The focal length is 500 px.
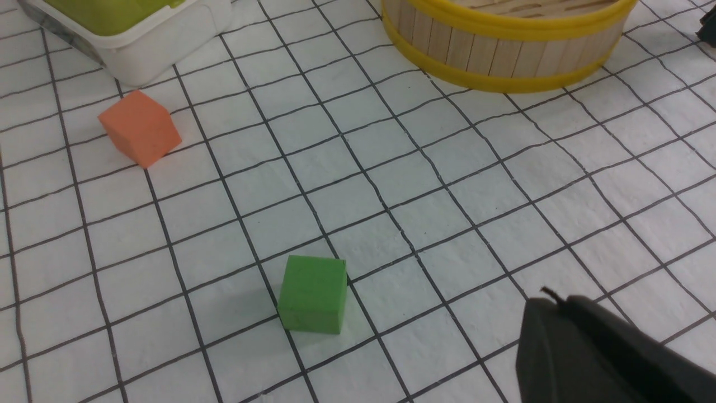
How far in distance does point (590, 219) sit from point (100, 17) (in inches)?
15.39

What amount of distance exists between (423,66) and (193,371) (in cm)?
30.9

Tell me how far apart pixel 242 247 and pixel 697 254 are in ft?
1.037

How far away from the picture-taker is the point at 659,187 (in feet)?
1.265

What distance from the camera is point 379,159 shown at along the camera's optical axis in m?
0.394

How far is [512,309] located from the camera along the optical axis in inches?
12.91

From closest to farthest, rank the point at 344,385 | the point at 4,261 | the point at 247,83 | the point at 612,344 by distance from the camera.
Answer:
1. the point at 612,344
2. the point at 344,385
3. the point at 4,261
4. the point at 247,83

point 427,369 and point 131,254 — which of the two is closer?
point 427,369

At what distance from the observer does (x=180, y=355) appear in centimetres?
30.6

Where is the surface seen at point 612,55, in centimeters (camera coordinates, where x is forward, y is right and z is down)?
(47.0, 23.3, -14.1)

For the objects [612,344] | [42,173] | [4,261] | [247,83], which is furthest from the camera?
[247,83]

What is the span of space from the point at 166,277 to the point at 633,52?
44.9cm

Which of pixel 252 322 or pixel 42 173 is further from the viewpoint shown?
pixel 42 173

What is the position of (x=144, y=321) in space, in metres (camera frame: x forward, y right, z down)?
(0.317, -0.135, 0.071)

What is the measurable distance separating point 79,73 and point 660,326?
1.610 ft

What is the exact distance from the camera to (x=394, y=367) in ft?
0.999

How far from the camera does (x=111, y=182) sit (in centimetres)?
37.6

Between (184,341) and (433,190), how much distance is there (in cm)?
20.0

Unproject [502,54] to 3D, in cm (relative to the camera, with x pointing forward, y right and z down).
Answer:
(40.4, 11.2, -12.2)

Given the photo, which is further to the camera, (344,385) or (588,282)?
(588,282)

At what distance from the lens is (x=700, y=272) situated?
346mm

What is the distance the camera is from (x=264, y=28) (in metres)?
0.480

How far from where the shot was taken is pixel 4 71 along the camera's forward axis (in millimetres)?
441
